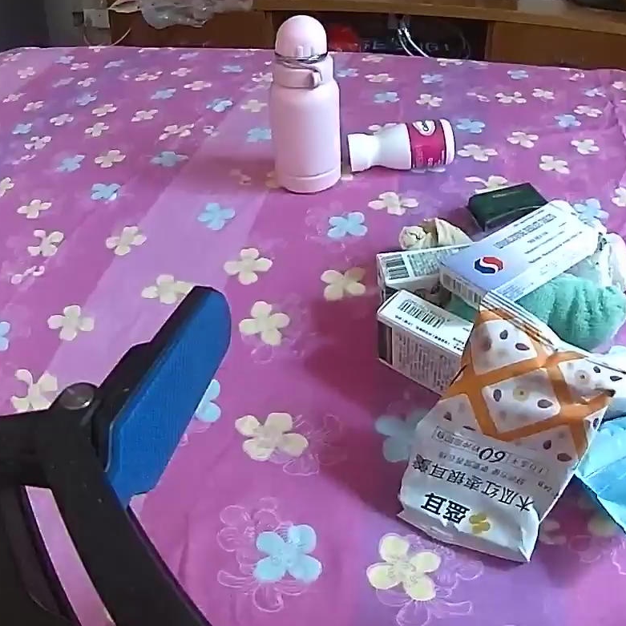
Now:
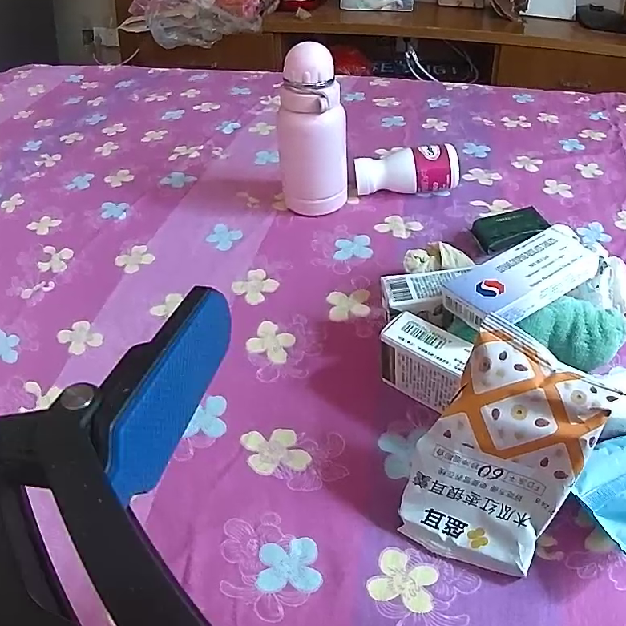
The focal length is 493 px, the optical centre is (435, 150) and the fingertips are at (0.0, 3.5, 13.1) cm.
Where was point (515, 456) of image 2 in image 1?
[517, 438]
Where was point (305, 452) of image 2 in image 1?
[302, 436]
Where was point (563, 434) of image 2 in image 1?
[566, 416]
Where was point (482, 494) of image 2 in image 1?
[484, 478]
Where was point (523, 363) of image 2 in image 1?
[524, 342]
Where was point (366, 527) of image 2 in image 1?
[366, 512]
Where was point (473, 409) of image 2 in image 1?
[474, 390]
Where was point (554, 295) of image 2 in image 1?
[553, 272]
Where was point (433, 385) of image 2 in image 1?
[431, 365]
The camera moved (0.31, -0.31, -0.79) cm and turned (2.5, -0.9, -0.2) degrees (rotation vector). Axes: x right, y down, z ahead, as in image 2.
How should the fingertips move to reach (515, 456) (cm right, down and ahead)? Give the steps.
In image 1: (517, 438)
Lens distortion: too large to triangulate
Estimated depth ≈ 21.1 cm
Right of the camera ≈ 4.0 cm
Down from the camera ≈ 15.3 cm
From the fingertips = (right, down, depth) − fingertips = (4.0, 15.3, 21.1) − (0.0, 3.5, 13.1) = (4.0, 11.8, 8.0) cm
Between the fingers? no
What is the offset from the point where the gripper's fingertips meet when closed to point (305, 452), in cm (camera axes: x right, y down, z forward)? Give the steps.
In image 1: (302, 436)
Lens distortion: too large to triangulate
Estimated depth ≈ 25.3 cm
Right of the camera ≈ -7.9 cm
Down from the camera ≈ 18.4 cm
From the fingertips = (right, down, depth) − fingertips = (-7.9, 18.4, 25.3) − (0.0, 3.5, 13.1) = (-7.9, 14.9, 12.2) cm
Between the fingers? no
